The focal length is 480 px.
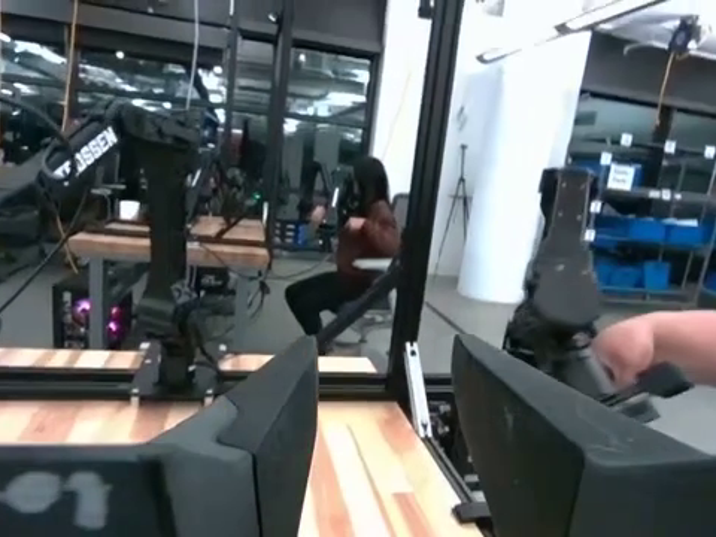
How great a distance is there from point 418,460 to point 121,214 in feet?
6.768

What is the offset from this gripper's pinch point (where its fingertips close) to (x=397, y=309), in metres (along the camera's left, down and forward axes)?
(-0.056, 0.046, 0.677)

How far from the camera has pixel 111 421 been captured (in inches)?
25.76

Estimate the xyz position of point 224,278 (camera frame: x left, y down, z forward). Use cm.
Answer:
(60.3, 4.4, 216.6)

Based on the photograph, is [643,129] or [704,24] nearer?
[704,24]

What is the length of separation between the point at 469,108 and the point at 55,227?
4.940 m

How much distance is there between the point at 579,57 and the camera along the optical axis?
4578 mm

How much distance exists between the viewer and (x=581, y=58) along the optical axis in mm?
4593

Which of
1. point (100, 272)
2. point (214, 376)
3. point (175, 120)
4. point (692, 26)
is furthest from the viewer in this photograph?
point (692, 26)

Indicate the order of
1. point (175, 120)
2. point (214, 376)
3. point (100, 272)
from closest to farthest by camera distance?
point (175, 120) < point (214, 376) < point (100, 272)

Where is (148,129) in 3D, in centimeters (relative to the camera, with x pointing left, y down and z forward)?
(25.4, -16.9, 58.0)

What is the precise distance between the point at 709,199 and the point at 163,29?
5.477m

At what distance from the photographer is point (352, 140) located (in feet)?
15.268

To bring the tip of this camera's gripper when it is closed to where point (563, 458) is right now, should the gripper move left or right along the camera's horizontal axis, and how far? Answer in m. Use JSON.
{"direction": "right", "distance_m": 0.019}

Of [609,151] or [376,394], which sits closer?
[376,394]

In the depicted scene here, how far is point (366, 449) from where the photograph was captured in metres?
0.668

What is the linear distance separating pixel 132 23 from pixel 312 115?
168.3cm

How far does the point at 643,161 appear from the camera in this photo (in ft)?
16.252

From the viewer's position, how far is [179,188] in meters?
0.643

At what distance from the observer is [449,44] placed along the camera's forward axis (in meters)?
0.704

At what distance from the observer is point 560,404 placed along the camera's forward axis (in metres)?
0.072

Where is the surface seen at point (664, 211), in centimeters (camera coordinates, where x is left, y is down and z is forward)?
(-315.5, -59.1, 502.5)

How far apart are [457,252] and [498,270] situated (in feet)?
2.002

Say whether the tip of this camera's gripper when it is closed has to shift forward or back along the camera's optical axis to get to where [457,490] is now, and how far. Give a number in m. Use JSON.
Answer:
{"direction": "forward", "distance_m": 0.494}

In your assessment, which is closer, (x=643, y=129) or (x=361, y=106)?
(x=361, y=106)

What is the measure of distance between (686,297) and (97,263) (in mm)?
5721

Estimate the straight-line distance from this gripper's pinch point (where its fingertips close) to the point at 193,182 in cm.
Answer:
61.2
